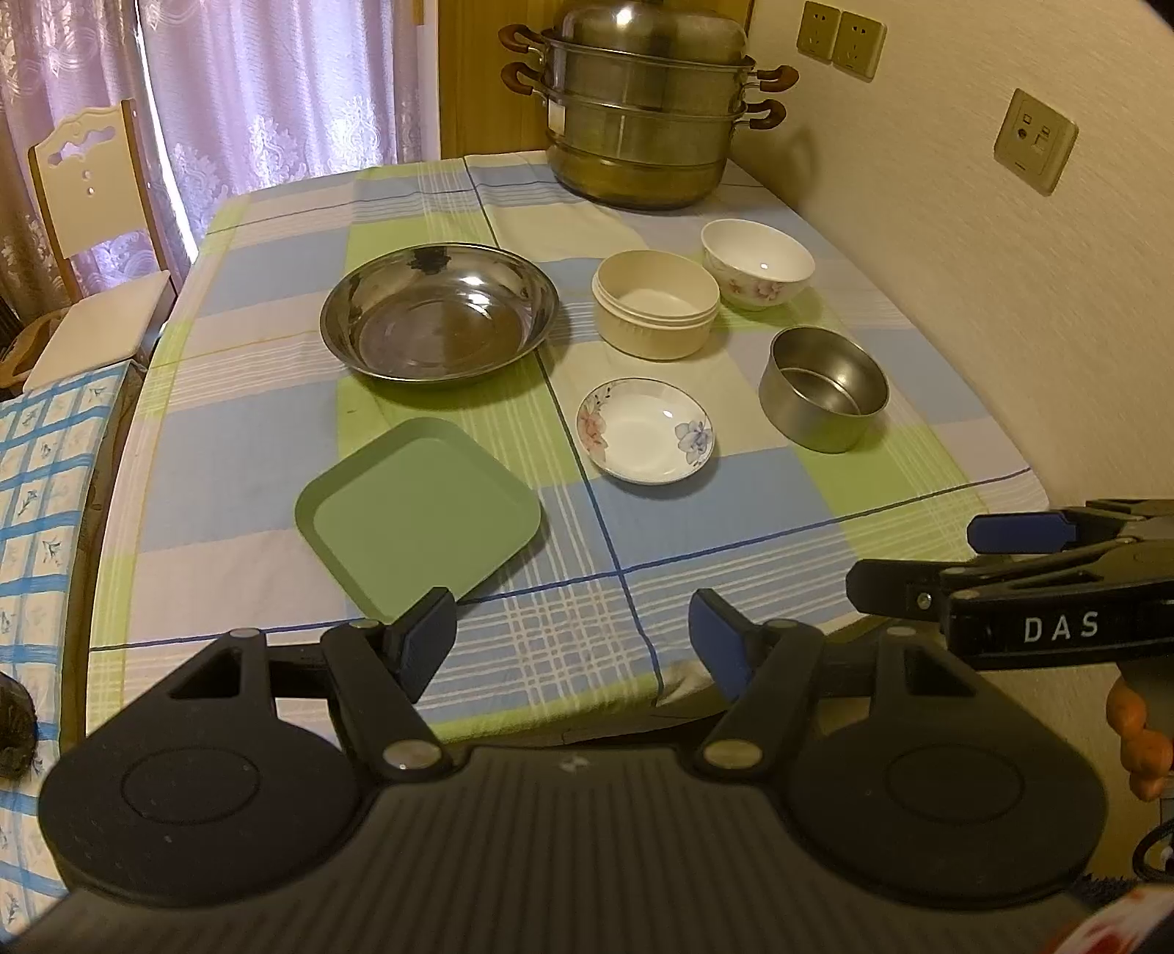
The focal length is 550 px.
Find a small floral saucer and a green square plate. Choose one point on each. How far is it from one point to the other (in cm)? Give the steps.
Small floral saucer: at (644, 430), depth ≈ 43.5 cm
Green square plate: at (417, 514), depth ≈ 37.1 cm
Difference across the image ≈ 17.6 cm
Depth difference = 43.5 - 37.1 = 6.4 cm
Straight-line distance = sqrt(difference across the image^2 + depth difference^2) = sqrt(17.6^2 + 6.4^2) = 18.7 cm
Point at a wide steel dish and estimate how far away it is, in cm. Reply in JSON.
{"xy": [439, 315], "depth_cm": 50.6}
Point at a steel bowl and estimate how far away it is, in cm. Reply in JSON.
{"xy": [823, 386], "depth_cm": 48.6}
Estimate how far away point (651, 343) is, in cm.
47.0
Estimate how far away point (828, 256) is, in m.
0.663
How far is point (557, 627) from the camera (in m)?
0.329
